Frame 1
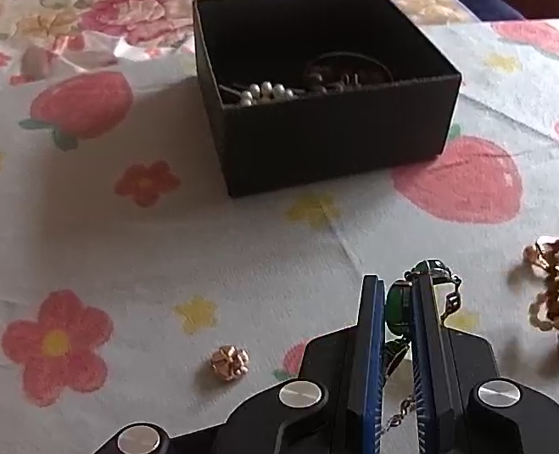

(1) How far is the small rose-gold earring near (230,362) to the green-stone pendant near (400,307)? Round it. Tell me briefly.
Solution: 10 cm
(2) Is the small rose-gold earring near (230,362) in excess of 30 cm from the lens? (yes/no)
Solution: No.
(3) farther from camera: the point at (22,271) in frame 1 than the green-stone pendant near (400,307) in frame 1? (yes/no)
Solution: Yes.
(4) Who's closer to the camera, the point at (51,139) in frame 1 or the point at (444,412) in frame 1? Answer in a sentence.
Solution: That's the point at (444,412) in frame 1.
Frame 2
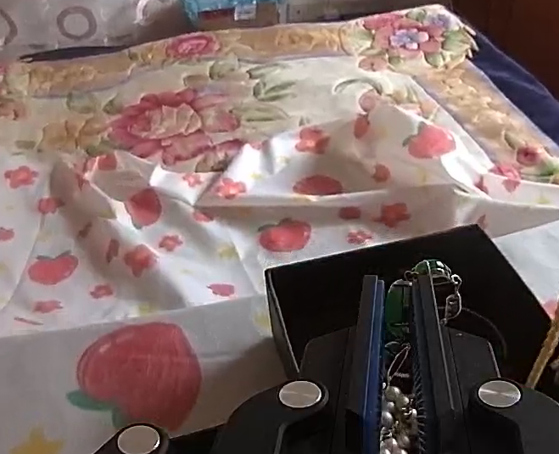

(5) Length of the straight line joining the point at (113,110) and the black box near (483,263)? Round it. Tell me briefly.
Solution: Just about 98 cm.
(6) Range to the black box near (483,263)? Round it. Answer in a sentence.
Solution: It's roughly 28 cm from the lens.
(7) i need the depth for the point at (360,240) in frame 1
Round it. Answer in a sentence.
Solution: The camera is 25 cm from the point at (360,240) in frame 1.
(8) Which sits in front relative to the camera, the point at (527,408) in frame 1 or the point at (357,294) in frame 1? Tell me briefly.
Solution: Looks like the point at (527,408) in frame 1.
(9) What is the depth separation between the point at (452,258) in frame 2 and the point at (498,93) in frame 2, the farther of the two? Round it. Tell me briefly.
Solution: 78 cm.
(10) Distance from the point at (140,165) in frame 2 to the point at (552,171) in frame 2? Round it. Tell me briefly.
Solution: Straight line: 73 cm.
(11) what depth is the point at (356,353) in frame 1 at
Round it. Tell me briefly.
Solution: Around 9 cm.
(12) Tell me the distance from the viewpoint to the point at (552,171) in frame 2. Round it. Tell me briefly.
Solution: Approximately 85 cm.
